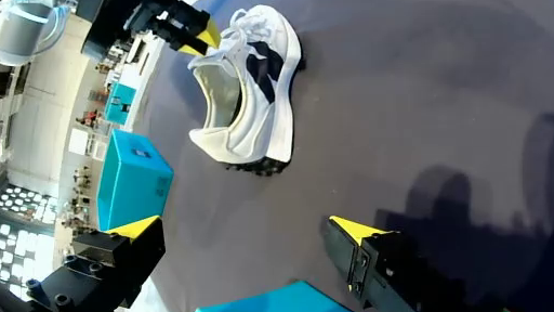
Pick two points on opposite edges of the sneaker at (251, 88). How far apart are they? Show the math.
Actual size ≈ 12.7 cm
Endpoints: (198, 82), (288, 93)
Size in the image = √((288 − 198)² + (93 − 82)²) = 91 px
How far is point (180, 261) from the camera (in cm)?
42.7
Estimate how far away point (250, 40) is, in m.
0.311
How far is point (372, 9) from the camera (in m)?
0.246
